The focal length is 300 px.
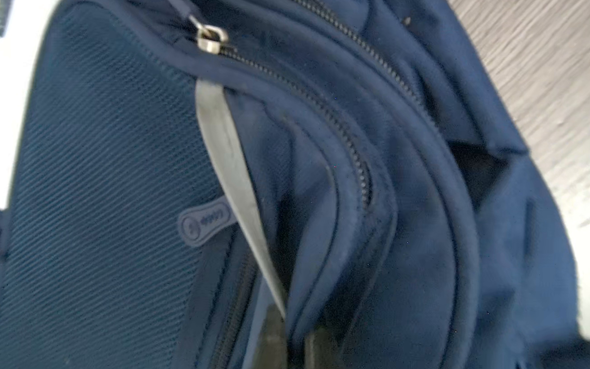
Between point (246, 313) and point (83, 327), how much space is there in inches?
3.32

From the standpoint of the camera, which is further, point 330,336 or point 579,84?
point 579,84

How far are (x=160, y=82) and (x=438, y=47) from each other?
0.10 m

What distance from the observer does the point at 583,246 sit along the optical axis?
0.13 m

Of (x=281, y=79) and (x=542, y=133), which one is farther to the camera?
(x=542, y=133)

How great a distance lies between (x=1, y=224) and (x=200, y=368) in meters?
0.12

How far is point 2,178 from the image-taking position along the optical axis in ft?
0.48

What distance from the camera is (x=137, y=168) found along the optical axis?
0.377ft

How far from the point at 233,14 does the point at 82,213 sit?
100 mm

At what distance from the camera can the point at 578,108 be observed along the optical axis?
12.1cm

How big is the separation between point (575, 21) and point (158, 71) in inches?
6.31

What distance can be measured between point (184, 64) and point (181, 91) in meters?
0.01

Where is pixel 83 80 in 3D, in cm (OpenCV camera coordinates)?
(-8.4, -3.9, 11.4)

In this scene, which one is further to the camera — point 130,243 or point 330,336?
point 130,243

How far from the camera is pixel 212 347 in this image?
0.396ft

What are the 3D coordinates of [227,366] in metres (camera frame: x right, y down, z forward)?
(-0.026, 0.063, 0.120)

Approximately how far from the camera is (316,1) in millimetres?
103

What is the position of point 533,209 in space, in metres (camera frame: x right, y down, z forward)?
(0.093, 0.009, 0.122)

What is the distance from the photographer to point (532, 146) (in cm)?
12.8

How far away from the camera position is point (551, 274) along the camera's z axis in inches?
5.00

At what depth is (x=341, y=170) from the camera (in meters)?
0.09
